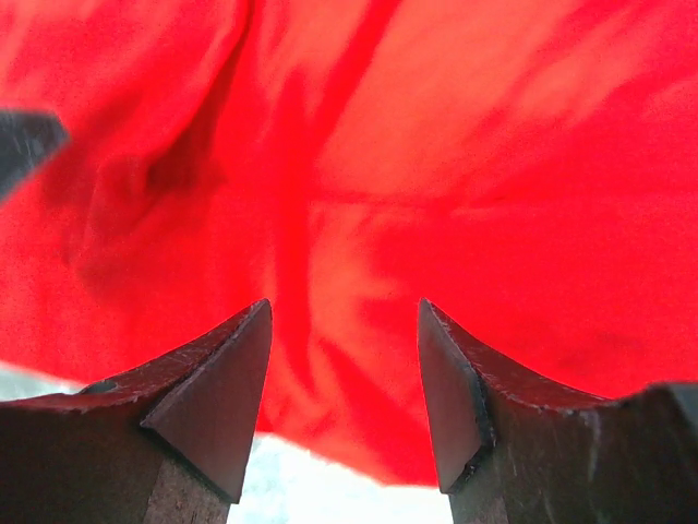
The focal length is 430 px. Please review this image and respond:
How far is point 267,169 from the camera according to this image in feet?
0.696

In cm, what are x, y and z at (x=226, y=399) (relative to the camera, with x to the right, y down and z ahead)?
(-3.1, 3.3, 10.1)

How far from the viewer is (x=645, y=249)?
0.582 feet

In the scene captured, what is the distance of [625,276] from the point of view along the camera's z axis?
0.180 metres

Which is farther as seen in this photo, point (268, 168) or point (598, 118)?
point (268, 168)

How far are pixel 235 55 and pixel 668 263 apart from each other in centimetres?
21.7

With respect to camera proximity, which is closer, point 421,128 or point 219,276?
point 421,128

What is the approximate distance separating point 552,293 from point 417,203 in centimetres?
7.2

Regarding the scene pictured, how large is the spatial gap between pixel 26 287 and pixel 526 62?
0.302 m

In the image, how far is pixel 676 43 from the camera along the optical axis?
0.165m

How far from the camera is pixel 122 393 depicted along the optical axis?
0.071 metres

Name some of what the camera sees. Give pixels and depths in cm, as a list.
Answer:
- red t-shirt (436, 164): 19.2 cm

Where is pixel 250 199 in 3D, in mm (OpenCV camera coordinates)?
(-54, -31, 217)

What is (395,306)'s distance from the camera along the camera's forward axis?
0.680 ft

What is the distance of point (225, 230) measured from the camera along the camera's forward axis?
0.223 m

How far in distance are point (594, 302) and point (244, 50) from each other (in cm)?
19.9

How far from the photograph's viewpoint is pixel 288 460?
239 mm

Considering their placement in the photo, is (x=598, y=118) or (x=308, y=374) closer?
(x=598, y=118)
